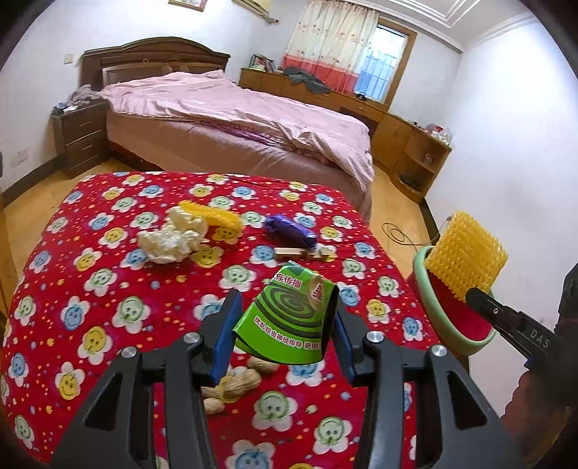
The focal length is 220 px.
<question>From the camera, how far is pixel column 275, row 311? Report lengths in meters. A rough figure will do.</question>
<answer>0.10</answer>
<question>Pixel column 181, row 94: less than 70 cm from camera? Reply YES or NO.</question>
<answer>NO</answer>
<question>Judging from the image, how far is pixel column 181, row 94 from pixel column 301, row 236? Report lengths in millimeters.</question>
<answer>1671</answer>
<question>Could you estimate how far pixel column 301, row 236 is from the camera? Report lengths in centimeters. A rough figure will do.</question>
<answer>29</answer>
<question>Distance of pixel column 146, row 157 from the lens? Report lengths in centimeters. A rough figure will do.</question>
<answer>113</answer>
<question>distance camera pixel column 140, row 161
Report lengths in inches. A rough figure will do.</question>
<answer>47</answer>
